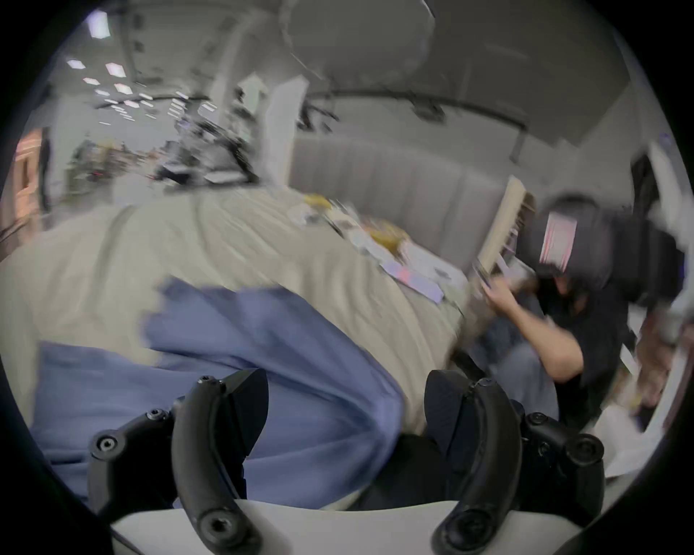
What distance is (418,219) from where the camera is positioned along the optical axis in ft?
2.383

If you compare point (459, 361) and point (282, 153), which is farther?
point (282, 153)

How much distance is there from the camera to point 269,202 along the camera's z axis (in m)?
0.834

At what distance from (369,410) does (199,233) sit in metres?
0.557

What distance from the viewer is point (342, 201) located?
91.8 centimetres

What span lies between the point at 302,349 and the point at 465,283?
23.80 inches

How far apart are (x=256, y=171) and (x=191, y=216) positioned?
3.399m

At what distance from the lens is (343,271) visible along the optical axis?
1.608 feet

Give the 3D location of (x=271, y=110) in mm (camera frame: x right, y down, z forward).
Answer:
(-1263, -2791, 2524)

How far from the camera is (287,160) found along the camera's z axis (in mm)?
1077

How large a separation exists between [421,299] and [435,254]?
32.8 centimetres

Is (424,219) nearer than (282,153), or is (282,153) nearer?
(424,219)

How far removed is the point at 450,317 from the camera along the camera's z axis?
0.442m

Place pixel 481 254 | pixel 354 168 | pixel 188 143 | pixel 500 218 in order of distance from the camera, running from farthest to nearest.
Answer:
pixel 188 143 → pixel 354 168 → pixel 481 254 → pixel 500 218

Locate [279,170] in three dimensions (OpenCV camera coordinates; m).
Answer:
(-0.974, -1.551, 2.606)

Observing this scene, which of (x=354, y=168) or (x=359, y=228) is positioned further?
(x=354, y=168)

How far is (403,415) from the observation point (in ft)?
0.712

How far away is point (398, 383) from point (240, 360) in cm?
20.5

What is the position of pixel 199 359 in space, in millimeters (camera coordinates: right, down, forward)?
(-183, 101, 200)

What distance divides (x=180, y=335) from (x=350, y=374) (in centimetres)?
22.9

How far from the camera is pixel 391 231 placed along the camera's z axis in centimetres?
71.3

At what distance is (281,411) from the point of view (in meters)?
0.184

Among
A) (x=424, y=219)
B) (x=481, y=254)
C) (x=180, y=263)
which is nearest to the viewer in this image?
(x=180, y=263)
